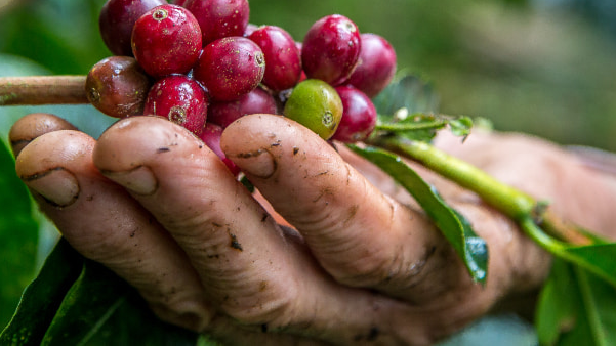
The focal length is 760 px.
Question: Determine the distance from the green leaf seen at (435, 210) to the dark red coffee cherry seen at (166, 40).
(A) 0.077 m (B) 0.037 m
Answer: (A) 0.077 m

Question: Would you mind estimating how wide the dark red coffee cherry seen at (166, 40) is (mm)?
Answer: 14 mm.

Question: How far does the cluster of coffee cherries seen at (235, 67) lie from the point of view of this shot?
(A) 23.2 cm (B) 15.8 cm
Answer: (B) 15.8 cm

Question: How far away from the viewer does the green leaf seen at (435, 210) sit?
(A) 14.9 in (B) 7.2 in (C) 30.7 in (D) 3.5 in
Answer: (B) 7.2 in

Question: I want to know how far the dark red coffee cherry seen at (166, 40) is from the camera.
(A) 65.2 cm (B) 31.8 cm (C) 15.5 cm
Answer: (C) 15.5 cm

